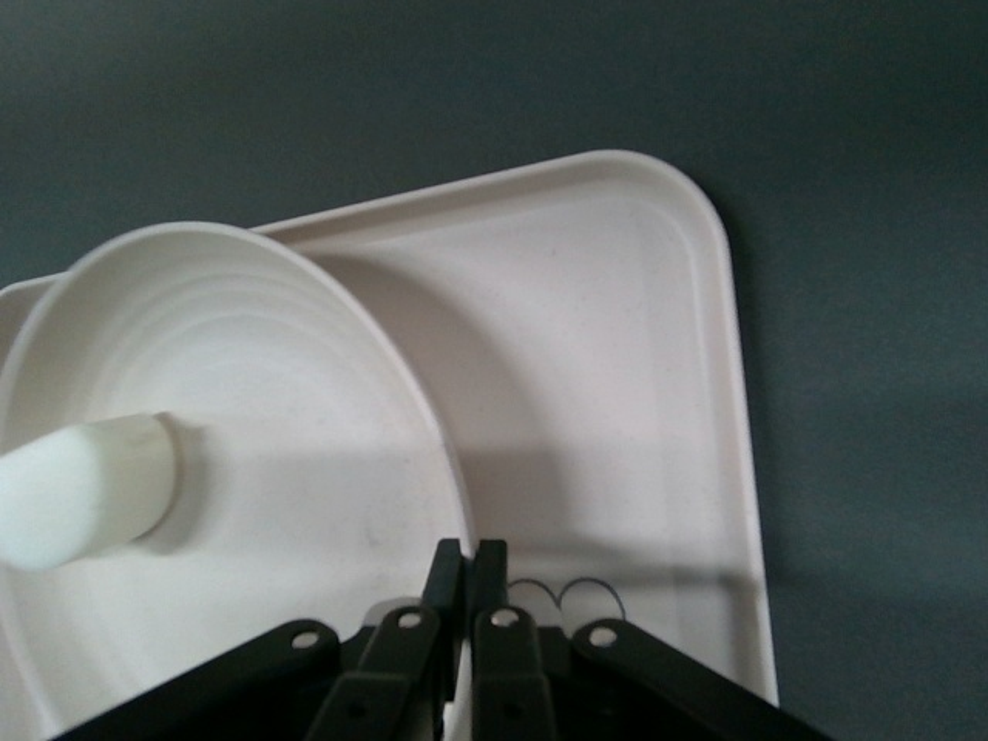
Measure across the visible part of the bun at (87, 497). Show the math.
Actual span ≈ 4.1 cm
Edges: (73, 427), (98, 552)
Span in the image = sqrt((98 - 73)^2 + (552 - 427)^2) = 127 px
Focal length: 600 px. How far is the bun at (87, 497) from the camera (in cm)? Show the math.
Depth = focal length * actual span / span in the image = 600 * 4.1 / 127 = 19.4 cm
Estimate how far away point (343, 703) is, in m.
0.087
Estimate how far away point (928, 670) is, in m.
0.149
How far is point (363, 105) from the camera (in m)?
0.203
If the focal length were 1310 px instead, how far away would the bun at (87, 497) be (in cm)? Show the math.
Depth = focal length * actual span / span in the image = 1310 * 4.1 / 127 = 42.3 cm
